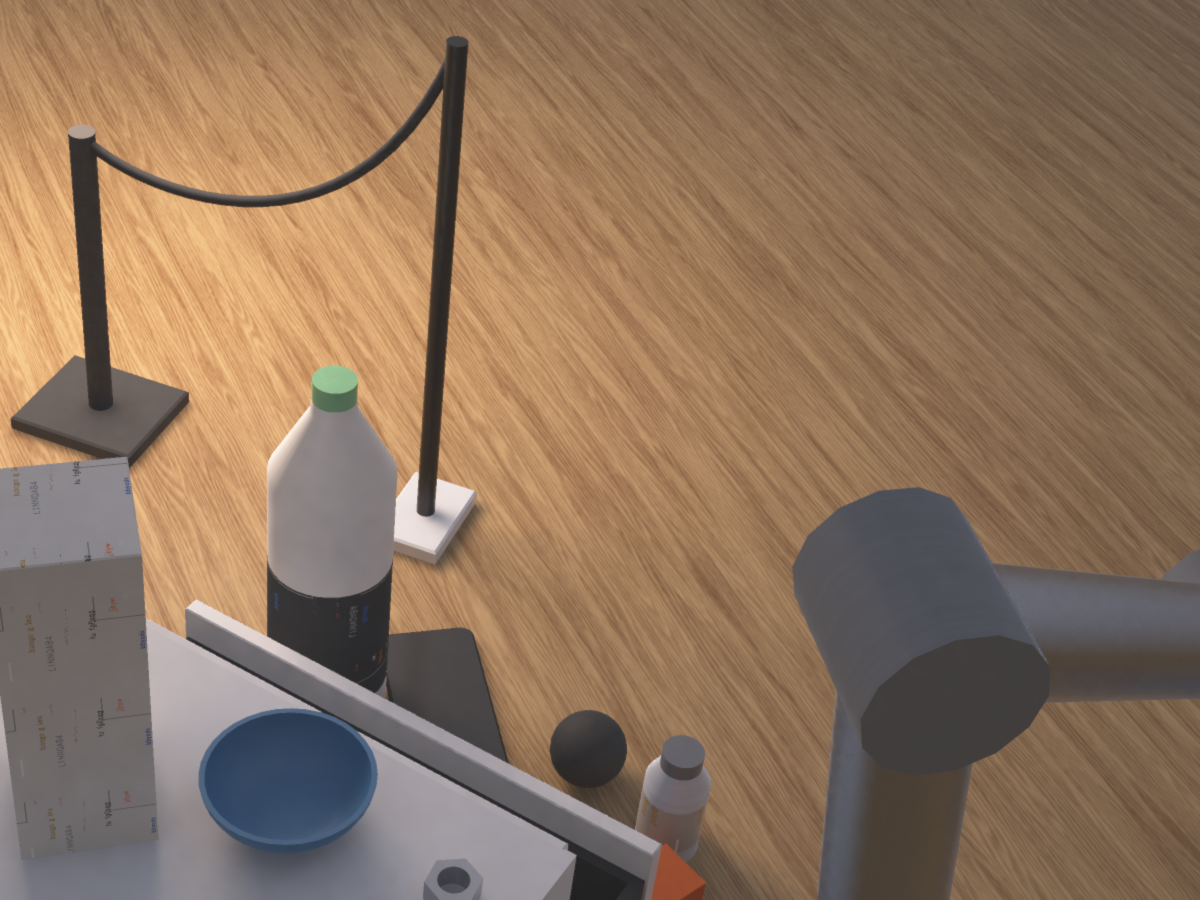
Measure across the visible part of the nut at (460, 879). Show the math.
Real size ≈ 2.8 cm
Opposite edges: (426, 879), (482, 879)
Size in pixels = 482 − 426 = 56 px
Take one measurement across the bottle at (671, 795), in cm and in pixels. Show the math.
Real size ≈ 4.6 cm
Opposite edges: (642, 789), (706, 803)
Size in pixels = √((706 − 642)² + (803 − 789)²) = 66 px
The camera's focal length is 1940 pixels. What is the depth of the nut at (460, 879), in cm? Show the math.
Distance from the camera = focal length × real size / size in pixels = 1940 × 2.8 / 56 = 97.0 cm
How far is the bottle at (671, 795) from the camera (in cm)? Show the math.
Distance from the camera = focal length × real size / size in pixels = 1940 × 4.6 / 66 = 135.2 cm
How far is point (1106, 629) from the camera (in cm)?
77.2
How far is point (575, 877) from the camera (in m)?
1.244
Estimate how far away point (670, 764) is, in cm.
133.0
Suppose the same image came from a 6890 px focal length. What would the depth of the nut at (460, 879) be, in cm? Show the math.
Distance from the camera = focal length × real size / size in pixels = 6890 × 2.8 / 56 = 344.5 cm
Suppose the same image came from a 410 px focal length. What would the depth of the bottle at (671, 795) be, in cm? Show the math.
Distance from the camera = focal length × real size / size in pixels = 410 × 4.6 / 66 = 28.6 cm
